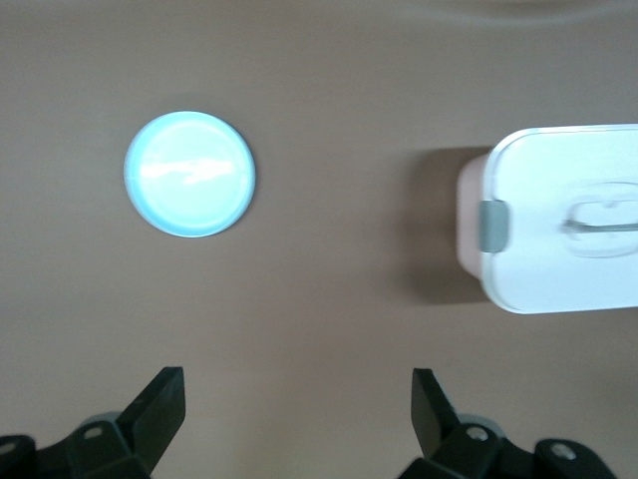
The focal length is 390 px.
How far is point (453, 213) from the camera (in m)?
0.633
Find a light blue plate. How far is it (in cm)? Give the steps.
Location: (189, 165)
Opposite edges: (125, 174), (254, 174)
Size in pixels = 254 - 125 = 129 px
Physical size ≈ 19.0 cm
Depth = focal length × physical size / size in pixels = 390 × 19.0 / 129 = 57.4 cm
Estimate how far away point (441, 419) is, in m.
0.115
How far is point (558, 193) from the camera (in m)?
0.482
